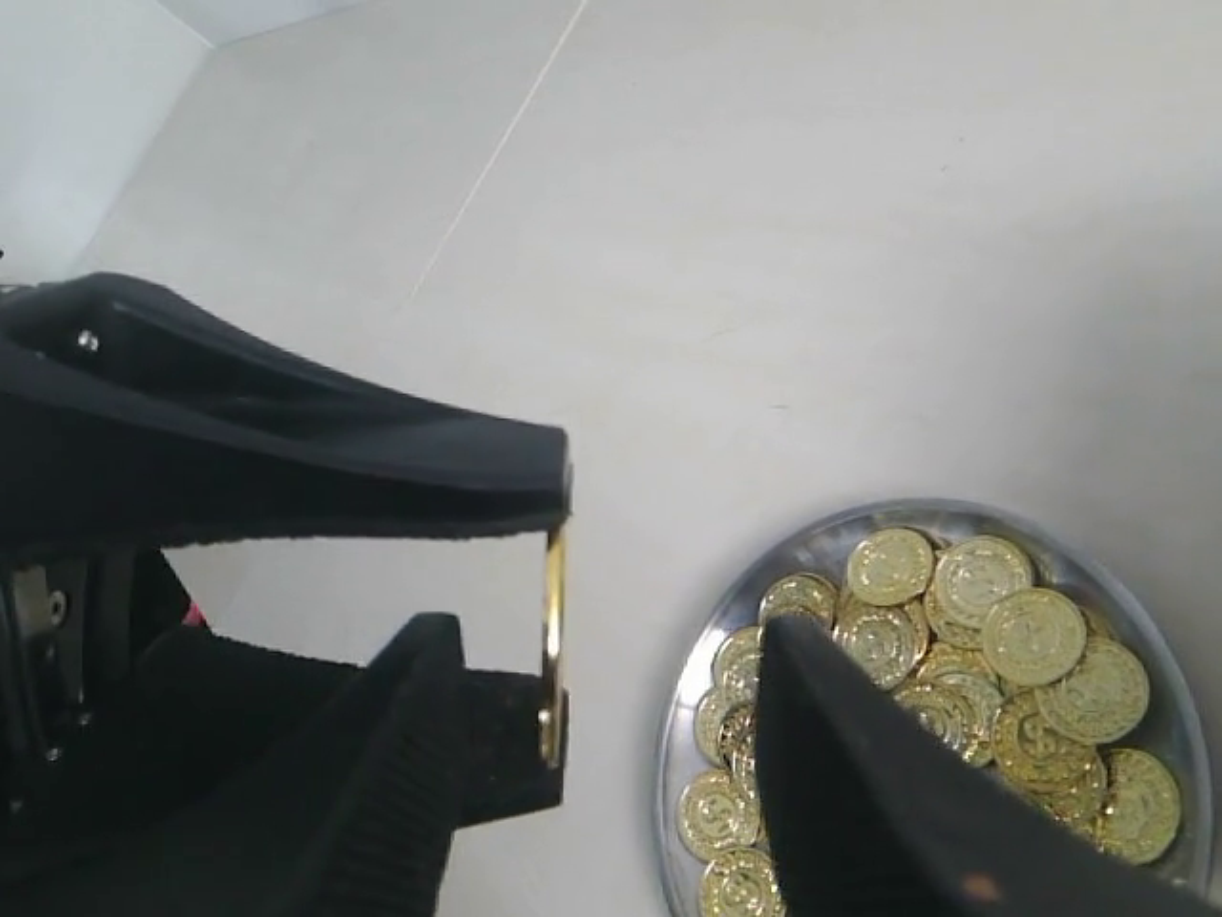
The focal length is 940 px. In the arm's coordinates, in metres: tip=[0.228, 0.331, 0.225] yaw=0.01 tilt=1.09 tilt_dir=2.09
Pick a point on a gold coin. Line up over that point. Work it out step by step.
Gold coin: pixel (1033, 631)
Spot straight below the gripper: (1162, 848)
Offset right in the picture ≈ -0.022 m
Offset up in the picture ≈ 0.069 m
Picture right, in the arm's axes = (cos(yaw), sin(yaw)) = (cos(0.01), sin(0.01)) = (1.000, 0.010)
Picture up, in the arm's axes = (-sin(yaw), cos(yaw)) = (-0.010, 1.000)
Move = offset right · picture right + offset up · picture up = -0.022 · (1.000, 0.010) + 0.069 · (-0.010, 1.000) = (-0.023, 0.069) m
Target = tip + move = (0.228, 0.331) + (-0.023, 0.069) = (0.205, 0.400) m
Length of the move = √((-0.023)² + 0.069²) = 0.073 m
Already lined up (within 0.02 m)? 0.073 ≥ 0.02, so no
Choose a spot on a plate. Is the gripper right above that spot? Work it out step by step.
Plate: pixel (816, 549)
Spot straight below the gripper: (1162, 848)
Offset right in the picture ≈ -0.102 m
Offset up in the picture ≈ 0.122 m
Picture right, in the arm's axes = (cos(yaw), sin(yaw)) = (cos(0.01), sin(0.01)) = (1.000, 0.010)
Picture up, in the arm's axes = (-sin(yaw), cos(yaw)) = (-0.010, 1.000)
Move = offset right · picture right + offset up · picture up = -0.102 · (1.000, 0.010) + 0.122 · (-0.010, 1.000) = (-0.103, 0.121) m
Target = tip + move = (0.228, 0.331) + (-0.103, 0.121) = (0.125, 0.452) m
Length of the move = √((-0.103)² + 0.121²) = 0.159 m
Lined up (within 0.02 m)? 0.159 ≥ 0.02, so no
